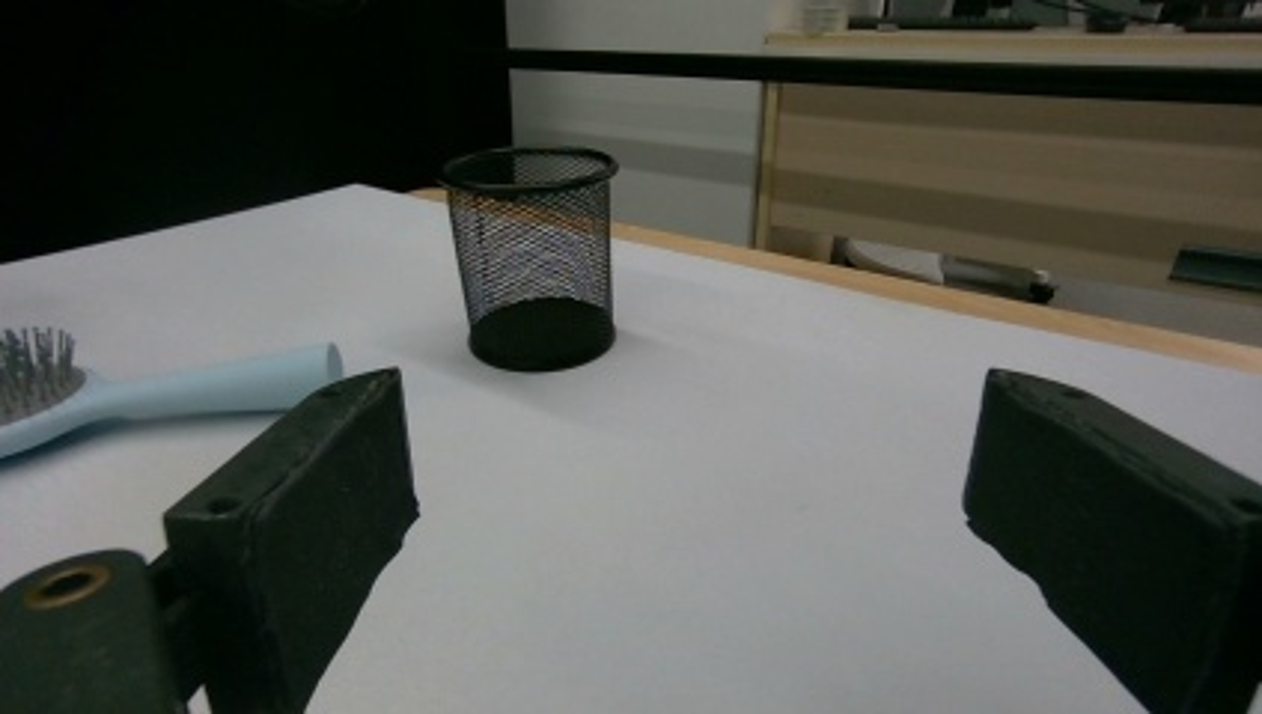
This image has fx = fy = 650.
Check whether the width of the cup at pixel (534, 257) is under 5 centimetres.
No
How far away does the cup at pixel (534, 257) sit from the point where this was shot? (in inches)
Its depth is about 12.2 inches.
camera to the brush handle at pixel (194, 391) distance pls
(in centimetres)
The camera is 29.0 centimetres from the brush handle at pixel (194, 391).
